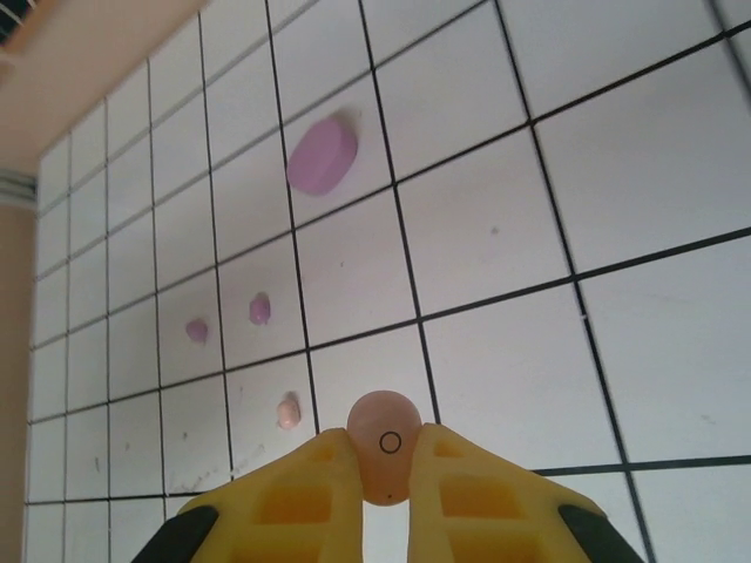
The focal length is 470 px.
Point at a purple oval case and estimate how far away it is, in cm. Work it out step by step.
Pixel: (322, 158)
Endpoints: (299, 190), (345, 125)
Span in pixels = √((345 - 299)² + (190 - 125)²) = 80 px
Actual span ≈ 6.0 cm
Depth = focal length × actual span / span in pixels = 470 × 6.0 / 80 = 35.2 cm
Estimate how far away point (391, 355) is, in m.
0.316
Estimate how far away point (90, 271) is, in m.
0.574
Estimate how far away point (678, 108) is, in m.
0.239
